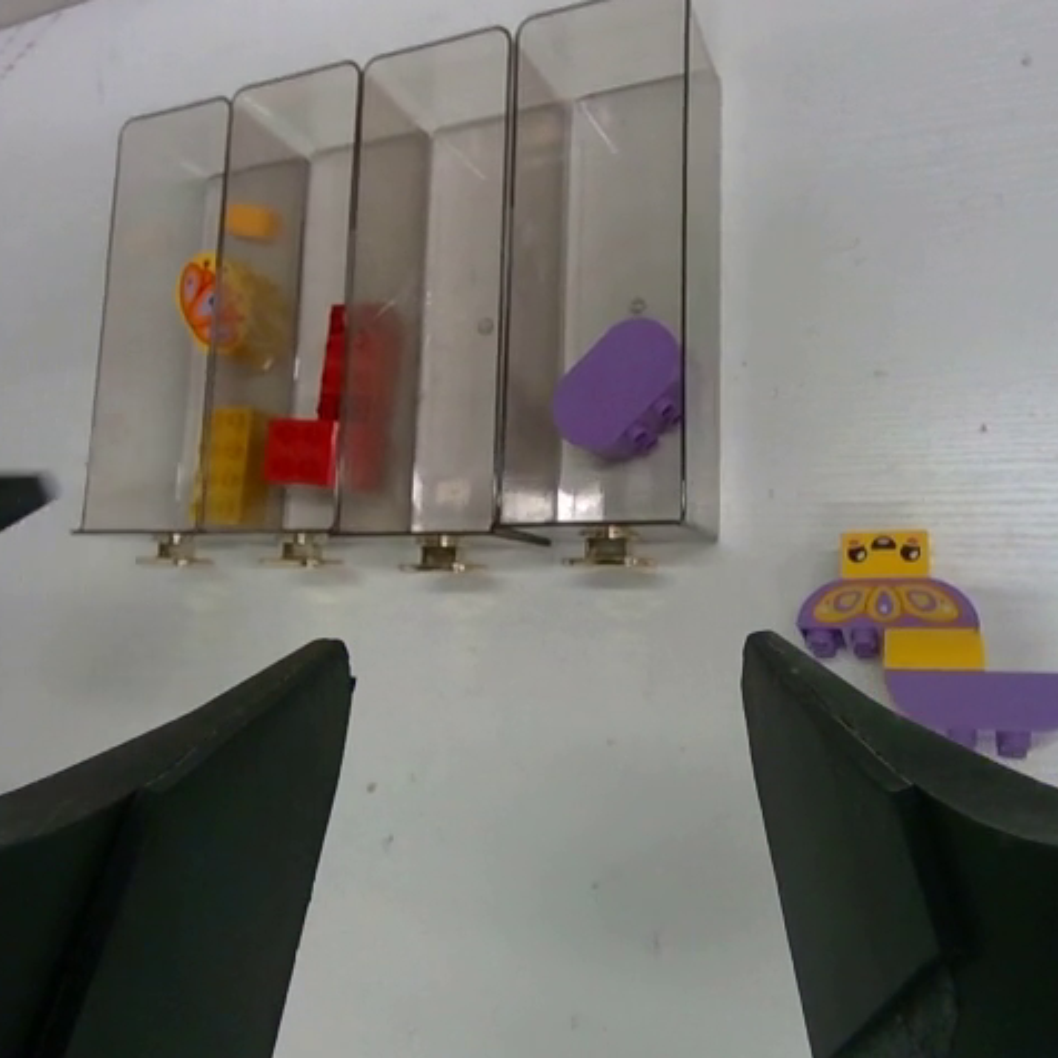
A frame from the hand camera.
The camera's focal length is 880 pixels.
Input: teleop here, will the purple lego at pixel (x=621, y=387) fit between the pads at 10 cm open? Answer yes or no.
Output: yes
